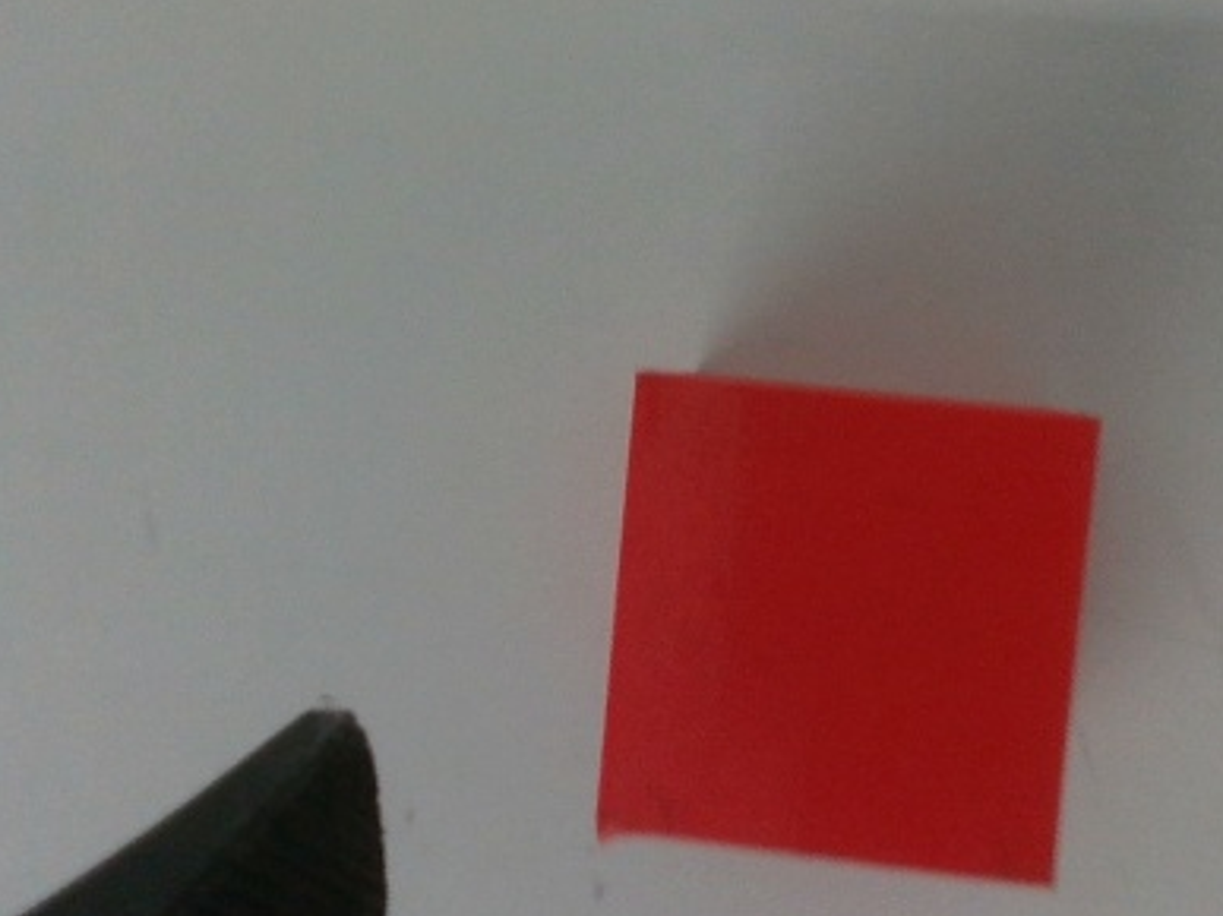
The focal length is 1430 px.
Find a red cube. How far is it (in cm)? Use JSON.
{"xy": [851, 557], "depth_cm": 15.6}
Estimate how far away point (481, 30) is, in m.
0.20
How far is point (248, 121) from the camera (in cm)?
19.9
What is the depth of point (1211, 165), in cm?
18.8
